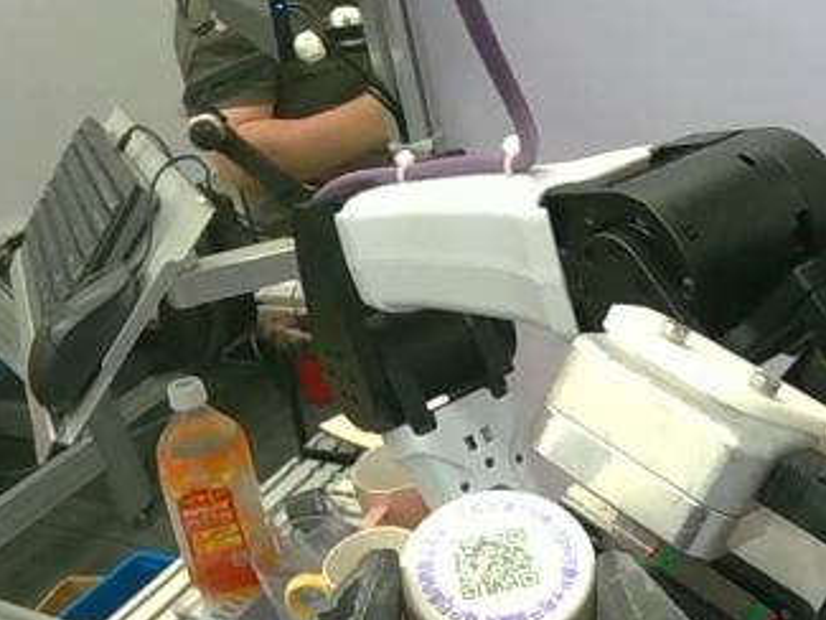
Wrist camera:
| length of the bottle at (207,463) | 8 inches |
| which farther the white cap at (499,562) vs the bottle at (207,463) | The bottle |
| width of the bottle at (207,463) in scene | 3 inches |
